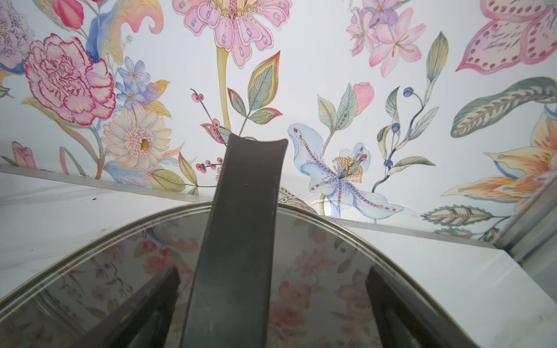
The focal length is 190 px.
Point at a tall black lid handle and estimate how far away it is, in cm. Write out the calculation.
Location: (241, 226)
Endpoints: (202, 240), (273, 247)
Size in pixels = sqrt((273 - 202)^2 + (247 - 240)^2) = 71 px
Real size: about 3.0 cm
Distance = focal length * real size / size in pixels = 190 * 3.0 / 71 = 8.0 cm
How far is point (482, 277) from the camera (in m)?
0.262
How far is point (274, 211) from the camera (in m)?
0.092
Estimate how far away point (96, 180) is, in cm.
38.7
